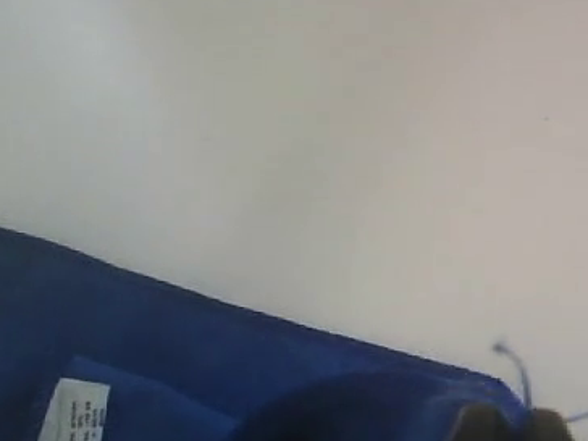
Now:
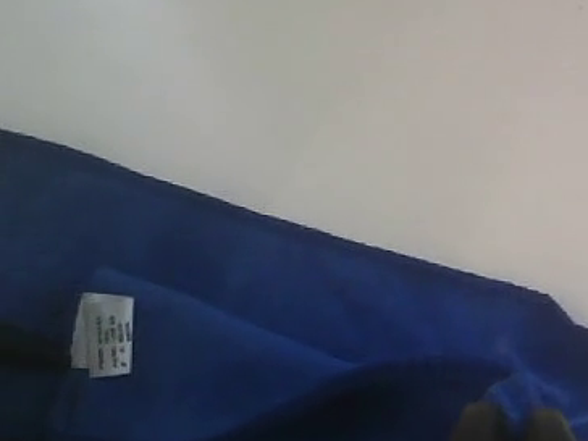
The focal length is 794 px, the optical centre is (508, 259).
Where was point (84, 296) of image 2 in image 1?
[61, 381]
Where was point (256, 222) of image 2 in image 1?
[224, 312]
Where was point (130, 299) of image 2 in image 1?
[106, 386]
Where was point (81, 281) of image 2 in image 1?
[57, 368]
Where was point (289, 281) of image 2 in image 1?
[255, 369]
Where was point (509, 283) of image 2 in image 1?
[463, 369]
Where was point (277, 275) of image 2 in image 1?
[243, 363]
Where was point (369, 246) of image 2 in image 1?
[331, 334]
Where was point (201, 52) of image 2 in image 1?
[175, 151]
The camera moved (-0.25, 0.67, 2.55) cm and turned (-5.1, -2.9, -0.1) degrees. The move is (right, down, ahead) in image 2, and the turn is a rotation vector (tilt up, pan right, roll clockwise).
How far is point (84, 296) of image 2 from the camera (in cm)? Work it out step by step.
In image 1: (61, 381)
Lens distortion: too large to triangulate
Estimated depth ≈ 29.4 cm
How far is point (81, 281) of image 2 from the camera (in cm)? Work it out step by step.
In image 1: (57, 368)
Lens distortion: too large to triangulate
Estimated depth ≈ 30.0 cm
